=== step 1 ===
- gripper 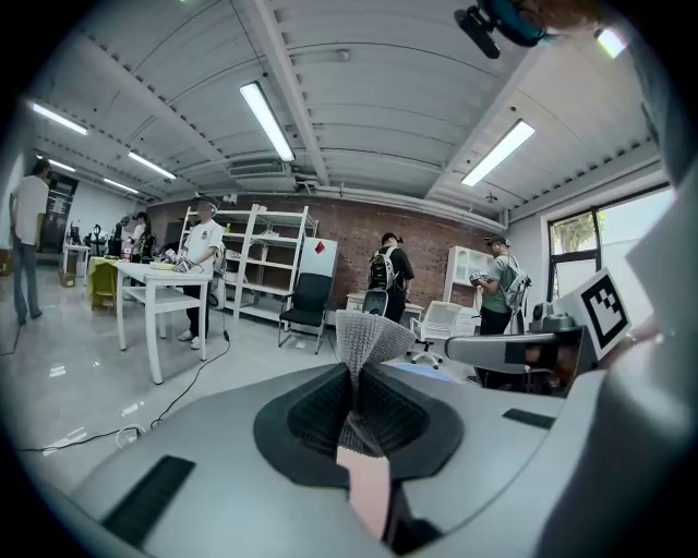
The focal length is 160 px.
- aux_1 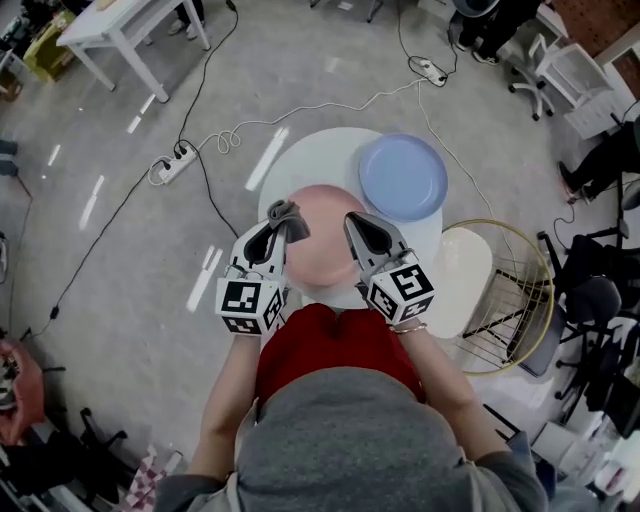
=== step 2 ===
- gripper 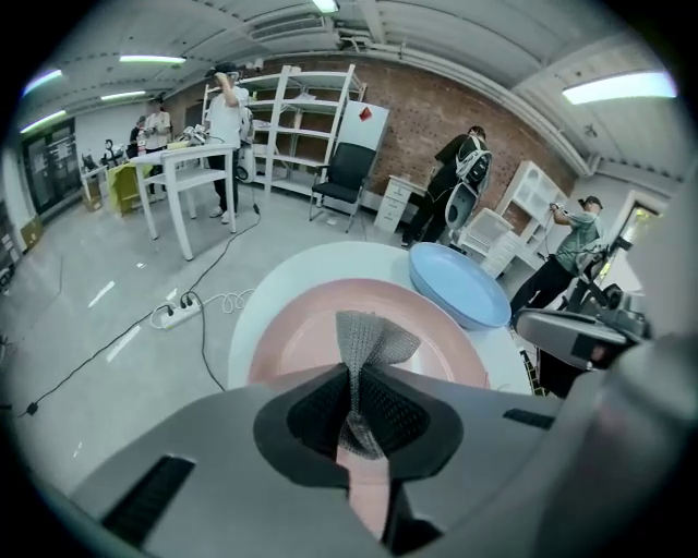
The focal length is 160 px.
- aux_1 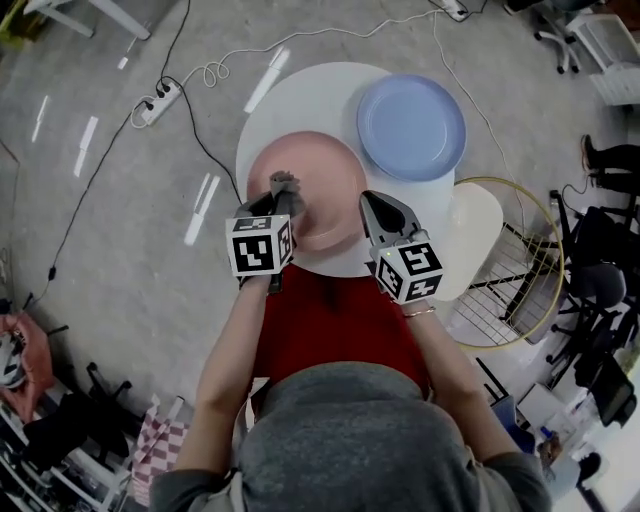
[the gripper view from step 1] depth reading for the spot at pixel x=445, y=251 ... 2.88 m
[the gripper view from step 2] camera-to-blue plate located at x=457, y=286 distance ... 0.34 m
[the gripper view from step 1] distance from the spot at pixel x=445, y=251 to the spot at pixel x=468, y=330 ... 1.52 m
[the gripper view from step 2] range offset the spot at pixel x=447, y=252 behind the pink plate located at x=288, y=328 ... 0.22 m
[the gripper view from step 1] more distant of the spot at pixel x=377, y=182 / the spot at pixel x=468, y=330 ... the spot at pixel x=377, y=182
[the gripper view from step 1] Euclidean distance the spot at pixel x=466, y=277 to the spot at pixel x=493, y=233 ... 1.40 m
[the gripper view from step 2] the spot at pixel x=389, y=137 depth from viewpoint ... 1.95 m
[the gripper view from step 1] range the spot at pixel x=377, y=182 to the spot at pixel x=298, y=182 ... 1.45 m
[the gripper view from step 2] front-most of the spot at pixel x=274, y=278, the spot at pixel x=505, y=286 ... the spot at pixel x=274, y=278
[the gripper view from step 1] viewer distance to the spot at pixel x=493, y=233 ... 2.82 m
